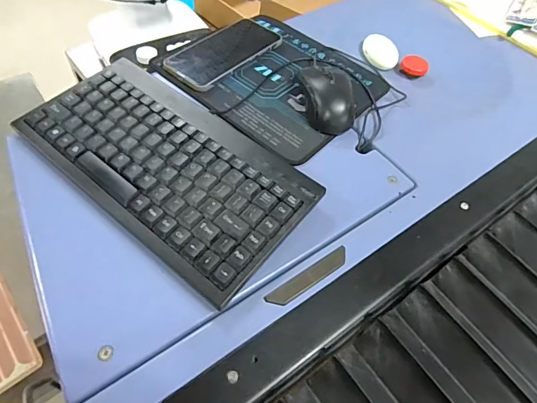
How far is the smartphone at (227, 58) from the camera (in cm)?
53.7
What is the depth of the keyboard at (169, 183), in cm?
39.9
